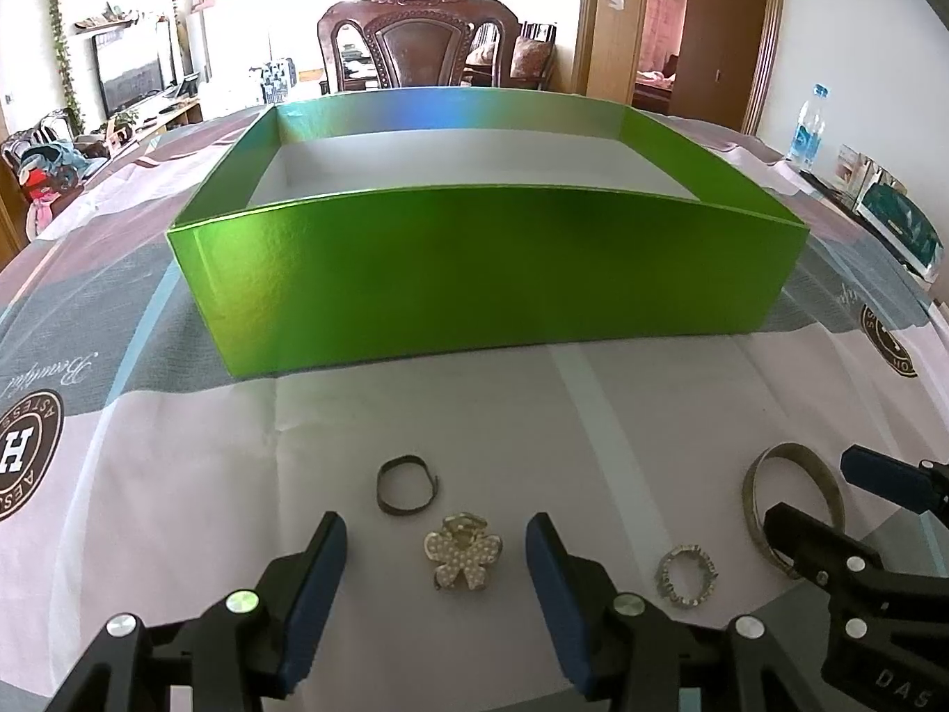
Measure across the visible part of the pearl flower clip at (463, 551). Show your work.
Physical size ≈ 2.2 cm
Opposite edges: (423, 549), (501, 553)
Size in pixels = sqrt((501 - 423)^2 + (553 - 549)^2) = 78 px
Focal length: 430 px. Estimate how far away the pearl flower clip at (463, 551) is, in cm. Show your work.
Depth = focal length * physical size / size in pixels = 430 * 2.2 / 78 = 12.1 cm
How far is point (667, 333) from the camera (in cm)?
18.2
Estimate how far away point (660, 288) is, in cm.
15.7
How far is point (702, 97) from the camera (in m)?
1.920
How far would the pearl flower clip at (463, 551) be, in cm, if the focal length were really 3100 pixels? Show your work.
Depth = focal length * physical size / size in pixels = 3100 * 2.2 / 78 = 87.4 cm
